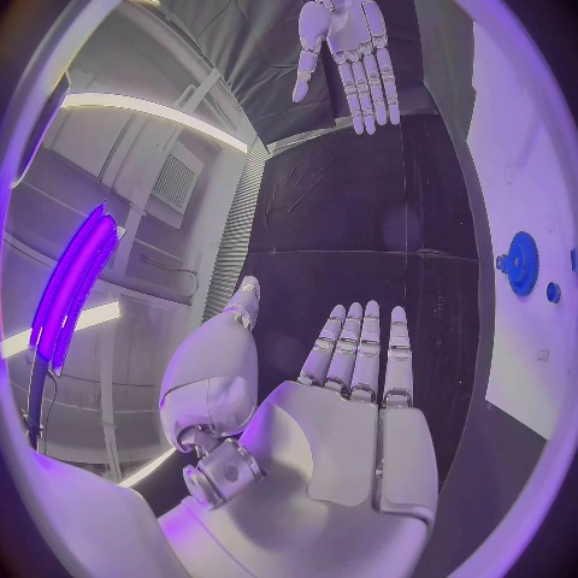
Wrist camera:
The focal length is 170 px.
Of the two, the spot at x=265, y=163 and the spot at x=342, y=116, which one is farther back?

spot at x=265, y=163

Please determine whether the spot at x=330, y=259 is closer to the camera than the spot at x=310, y=201.

yep

What distance is the spot at x=313, y=161 from the camera at in centimetres?

105.0

Estimate depth: the spot at x=283, y=123. I need it in centimetres.

112.5

How far off is the spot at x=283, y=123 from the spot at x=175, y=320 in centimetres?

184.6

Find the depth of the spot at x=175, y=320. I need it in centimetres.

145.9

